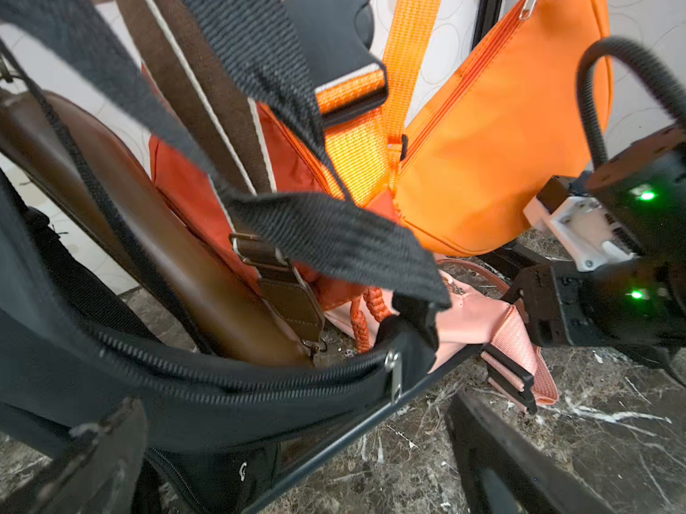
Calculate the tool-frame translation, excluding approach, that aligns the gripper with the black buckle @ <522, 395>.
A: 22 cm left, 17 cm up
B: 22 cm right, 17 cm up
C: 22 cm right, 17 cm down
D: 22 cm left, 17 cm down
C

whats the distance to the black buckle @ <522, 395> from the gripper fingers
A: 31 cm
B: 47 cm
A

